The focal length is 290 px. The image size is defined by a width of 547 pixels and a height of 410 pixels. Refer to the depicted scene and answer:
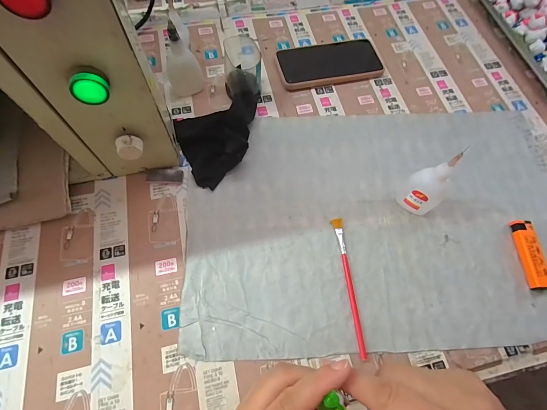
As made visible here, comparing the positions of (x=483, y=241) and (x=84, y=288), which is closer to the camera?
(x=84, y=288)

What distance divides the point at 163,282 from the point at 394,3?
0.603 meters

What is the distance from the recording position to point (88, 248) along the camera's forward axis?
12.92 inches

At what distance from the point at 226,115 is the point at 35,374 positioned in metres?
0.341

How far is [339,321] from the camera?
30.8cm

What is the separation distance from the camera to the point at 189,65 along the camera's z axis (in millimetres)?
387

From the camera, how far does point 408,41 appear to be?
492mm

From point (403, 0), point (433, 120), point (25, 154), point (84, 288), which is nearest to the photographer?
point (84, 288)

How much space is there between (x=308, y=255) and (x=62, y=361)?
0.267 metres

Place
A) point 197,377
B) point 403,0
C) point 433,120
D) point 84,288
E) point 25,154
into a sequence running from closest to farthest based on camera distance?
point 197,377 < point 84,288 < point 25,154 < point 433,120 < point 403,0

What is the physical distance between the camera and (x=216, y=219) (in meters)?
0.349

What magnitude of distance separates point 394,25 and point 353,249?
1.369 feet

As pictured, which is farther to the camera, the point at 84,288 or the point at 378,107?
the point at 378,107

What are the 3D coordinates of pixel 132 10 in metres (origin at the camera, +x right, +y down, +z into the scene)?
(-0.240, -0.333, 0.495)

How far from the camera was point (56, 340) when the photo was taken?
0.289 metres

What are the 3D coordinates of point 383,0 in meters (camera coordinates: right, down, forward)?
(0.201, -0.373, 0.530)

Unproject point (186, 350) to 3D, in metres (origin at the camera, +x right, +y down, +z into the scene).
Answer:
(-0.087, 0.145, 0.290)

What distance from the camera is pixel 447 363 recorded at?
294 mm

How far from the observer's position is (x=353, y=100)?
43.6 cm

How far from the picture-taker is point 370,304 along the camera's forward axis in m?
0.317

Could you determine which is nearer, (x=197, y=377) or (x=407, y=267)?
(x=197, y=377)

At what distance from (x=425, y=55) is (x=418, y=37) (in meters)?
0.044

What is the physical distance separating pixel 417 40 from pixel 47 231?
61.3 centimetres
